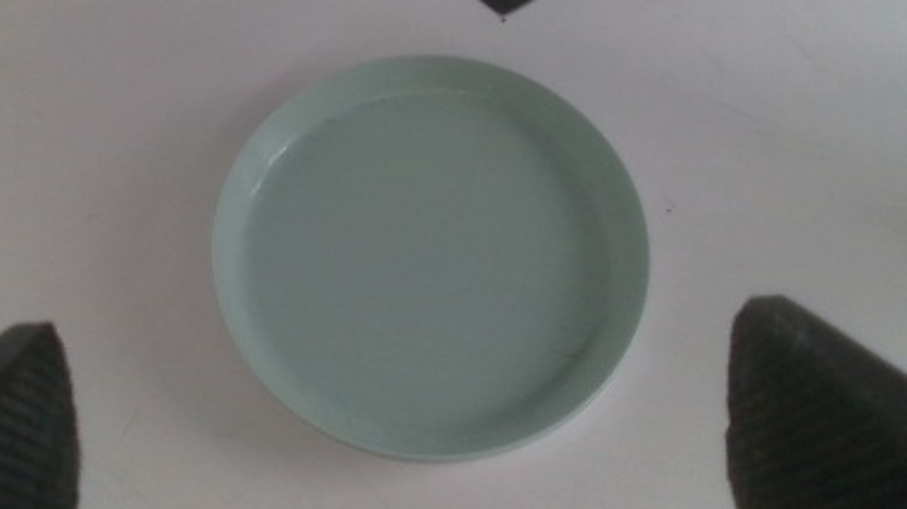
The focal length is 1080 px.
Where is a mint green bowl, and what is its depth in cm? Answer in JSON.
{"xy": [434, 241], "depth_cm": 49.2}
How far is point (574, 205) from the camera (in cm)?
50.0
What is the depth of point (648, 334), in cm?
47.2
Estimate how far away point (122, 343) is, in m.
0.468
